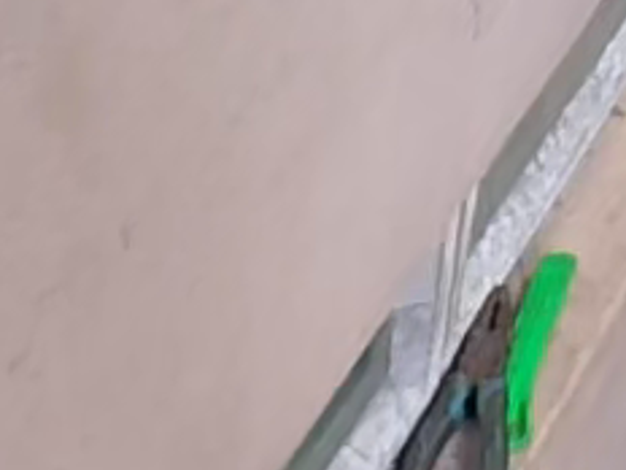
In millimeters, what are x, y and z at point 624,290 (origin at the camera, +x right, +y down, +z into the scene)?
(199, 35, 965)

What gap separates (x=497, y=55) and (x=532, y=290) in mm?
511

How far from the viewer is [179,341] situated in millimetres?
306

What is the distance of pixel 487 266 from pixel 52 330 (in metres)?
0.70

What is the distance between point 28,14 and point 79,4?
0.040 feet

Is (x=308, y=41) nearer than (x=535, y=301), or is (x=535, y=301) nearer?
(x=308, y=41)

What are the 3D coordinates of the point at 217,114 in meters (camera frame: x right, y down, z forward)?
(-0.018, -0.022, 0.275)

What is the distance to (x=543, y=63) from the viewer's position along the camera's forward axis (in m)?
0.50

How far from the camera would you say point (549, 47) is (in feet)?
1.61

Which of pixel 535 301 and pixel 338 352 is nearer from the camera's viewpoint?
pixel 338 352

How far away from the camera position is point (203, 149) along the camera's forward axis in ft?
0.90

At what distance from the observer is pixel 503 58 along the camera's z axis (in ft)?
1.48

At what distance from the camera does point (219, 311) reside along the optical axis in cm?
32.2

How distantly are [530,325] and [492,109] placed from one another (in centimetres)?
46.8

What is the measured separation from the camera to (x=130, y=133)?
0.25 m

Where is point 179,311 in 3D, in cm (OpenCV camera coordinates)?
(-2.7, 1.5, 29.8)

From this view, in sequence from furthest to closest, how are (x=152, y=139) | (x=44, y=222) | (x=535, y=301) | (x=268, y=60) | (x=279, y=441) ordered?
(x=535, y=301), (x=279, y=441), (x=268, y=60), (x=152, y=139), (x=44, y=222)

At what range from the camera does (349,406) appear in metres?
0.84

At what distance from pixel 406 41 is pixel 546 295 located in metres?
0.59

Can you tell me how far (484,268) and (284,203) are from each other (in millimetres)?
617

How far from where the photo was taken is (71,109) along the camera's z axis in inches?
8.84

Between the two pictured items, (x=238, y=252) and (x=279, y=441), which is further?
(x=279, y=441)

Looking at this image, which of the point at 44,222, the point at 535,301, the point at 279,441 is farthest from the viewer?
the point at 535,301
